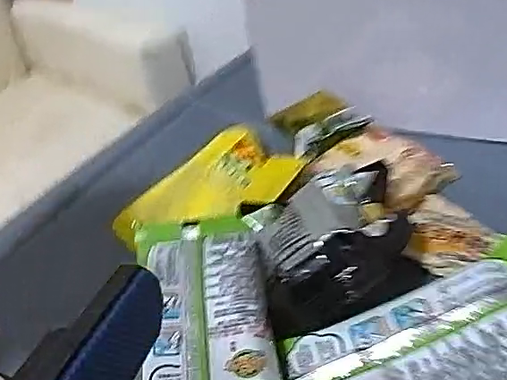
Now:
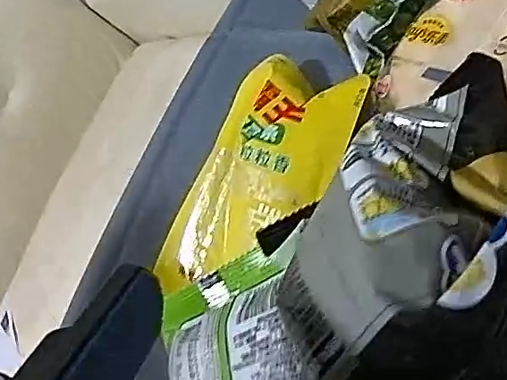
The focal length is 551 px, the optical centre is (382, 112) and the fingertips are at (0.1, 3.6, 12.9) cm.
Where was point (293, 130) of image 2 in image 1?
[256, 168]
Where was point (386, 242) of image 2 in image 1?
[342, 206]
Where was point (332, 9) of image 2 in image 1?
[294, 116]
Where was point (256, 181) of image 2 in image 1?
[227, 185]
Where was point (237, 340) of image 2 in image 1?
[211, 253]
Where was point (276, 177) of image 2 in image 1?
[241, 187]
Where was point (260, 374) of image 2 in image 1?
[226, 270]
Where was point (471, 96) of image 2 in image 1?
[377, 177]
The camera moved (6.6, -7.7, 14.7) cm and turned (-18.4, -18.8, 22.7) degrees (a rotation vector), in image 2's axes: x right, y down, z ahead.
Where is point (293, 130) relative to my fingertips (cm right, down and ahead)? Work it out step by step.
In image 1: (256, 168)
Lens distortion: small
With the camera's turn undone = (256, 168) rotated by (18.4, 18.8, -22.7) degrees = (431, 1)
Parallax in x = 431 − 293 = 138 px
Pixels from centre = 431 − 382 = 49 px
Depth = (focal length × move right − pixels from centre × move ahead) ÷ parallax = (551 × 6.6 − 49 × 14.7) ÷ 138 = (3636.6 − 720.3) ÷ 138 = 2916.3 ÷ 138 = 21.1 cm
Right of the camera = (x − centre x) × depth ÷ focal length = (293 − 382) × 21.1 ÷ 551 = -3.4 cm
Down from the camera = (y − centre y) × depth ÷ focal length = (130 − 112) × 21.1 ÷ 551 = 0.7 cm
Offset = (right, down, depth) − fingertips = (-3.4, 0.7, 21.1) − (0.1, 3.6, 12.9) = (-3.5, -2.9, 8.2) cm
Between the fingers? no
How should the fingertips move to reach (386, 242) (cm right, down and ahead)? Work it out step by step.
In image 1: (342, 206)
Lens distortion: small
With the camera's turn undone = (342, 206) rotated by (18.4, 18.8, -22.7) degrees = (528, 2)
Parallax in y = 2 − 242 = -240 px
Pixels from centre = 2 − 112 = -110 px
Depth = (focal length × move down − pixels from centre × move ahead) ÷ parallax = (551 × (-7.7) − (-110) × 14.7) ÷ (-240) = (-4242.7 − (-1617)) ÷ (-240) = -2625.7 ÷ (-240) = 10.9 cm
Right of the camera = (x − centre x) × depth ÷ focal length = (386 − 382) × 10.9 ÷ 551 = 0.1 cm
Down from the camera = (y − centre y) × depth ÷ focal length = (242 − 112) × 10.9 ÷ 551 = 2.6 cm
Offset = (right, down, depth) − fingertips = (0.1, 2.6, 10.9) − (0.1, 3.6, 12.9) = (0.0, -1.0, -2.0) cm
Between the fingers? maybe
